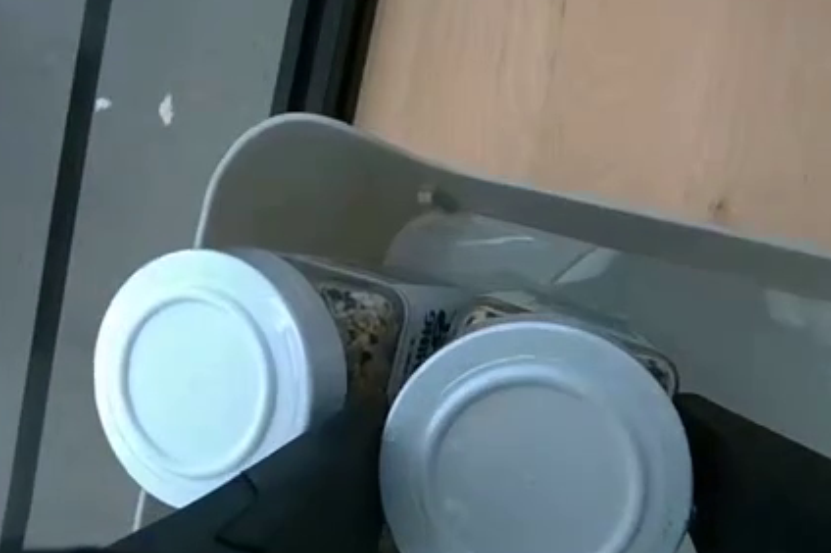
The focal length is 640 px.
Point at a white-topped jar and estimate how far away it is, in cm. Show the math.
Location: (536, 475)
Endpoints: (381, 473), (690, 473)
Apparent size = 690 - 381 = 309 px
Physical size ≈ 4.2 cm
Distance = focal length · physical size / apparent size = 640 · 4.2 / 309 = 8.7 cm
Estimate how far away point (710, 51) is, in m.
0.181
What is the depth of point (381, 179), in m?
0.166
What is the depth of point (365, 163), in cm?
15.2
